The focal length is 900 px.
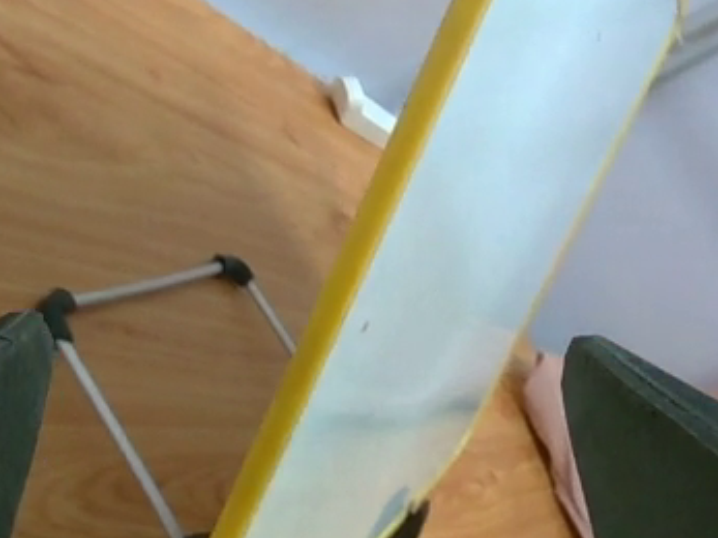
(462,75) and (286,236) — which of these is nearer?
(462,75)

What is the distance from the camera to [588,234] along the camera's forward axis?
0.985 m

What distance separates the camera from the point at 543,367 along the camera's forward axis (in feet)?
2.612

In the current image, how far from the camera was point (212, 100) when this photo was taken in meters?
0.531

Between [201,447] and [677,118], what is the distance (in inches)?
29.67

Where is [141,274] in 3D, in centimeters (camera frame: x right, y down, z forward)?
(-9.5, 0.2, 38.6)

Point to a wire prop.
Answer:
(185, 278)

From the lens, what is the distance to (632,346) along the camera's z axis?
0.948 metres

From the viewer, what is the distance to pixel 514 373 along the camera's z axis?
2.653ft

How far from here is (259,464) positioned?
0.622ft

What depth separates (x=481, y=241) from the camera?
0.900 feet

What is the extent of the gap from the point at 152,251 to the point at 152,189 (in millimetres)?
40

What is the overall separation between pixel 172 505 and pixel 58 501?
0.187 ft

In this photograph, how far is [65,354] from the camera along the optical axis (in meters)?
0.319

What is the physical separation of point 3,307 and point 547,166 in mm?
197

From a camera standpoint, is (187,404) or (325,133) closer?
(187,404)

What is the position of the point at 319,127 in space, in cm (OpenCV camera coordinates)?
(-3.1, -10.7, 67.3)

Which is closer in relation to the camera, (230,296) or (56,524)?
(56,524)
